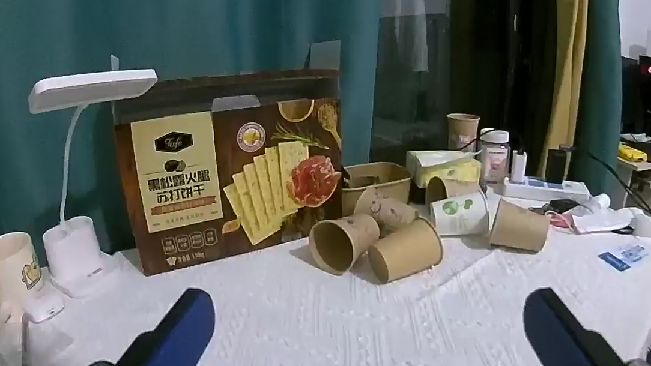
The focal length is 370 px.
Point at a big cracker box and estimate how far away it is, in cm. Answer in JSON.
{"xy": [229, 166], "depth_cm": 47.0}
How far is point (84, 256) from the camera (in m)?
0.395
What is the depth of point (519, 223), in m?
0.501
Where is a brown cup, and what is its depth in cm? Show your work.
Location: (413, 247)
Edges: (394, 232), (416, 272)
Apparent size = sqrt((416 - 394)^2 + (272 - 232)^2) = 46 px
Physical size ≈ 5.9 cm
Distance = focal length * physical size / apparent size = 370 * 5.9 / 46 = 47.5 cm
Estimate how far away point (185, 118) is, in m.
0.418
